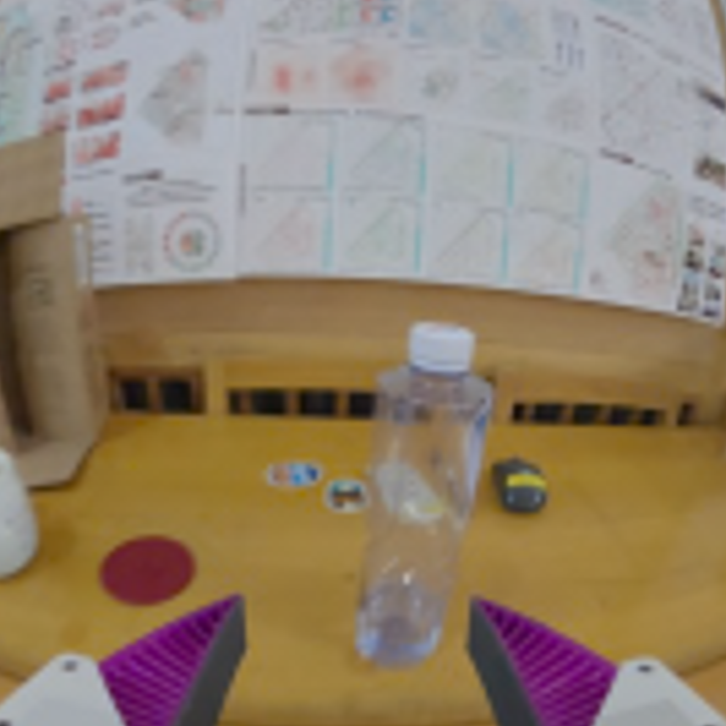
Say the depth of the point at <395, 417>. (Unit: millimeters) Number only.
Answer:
240
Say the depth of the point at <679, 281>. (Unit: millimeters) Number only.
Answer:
669
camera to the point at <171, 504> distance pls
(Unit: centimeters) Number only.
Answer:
45.3
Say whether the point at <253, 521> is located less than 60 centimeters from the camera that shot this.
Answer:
Yes
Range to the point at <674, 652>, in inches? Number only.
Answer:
10.9
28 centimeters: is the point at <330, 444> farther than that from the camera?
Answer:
Yes
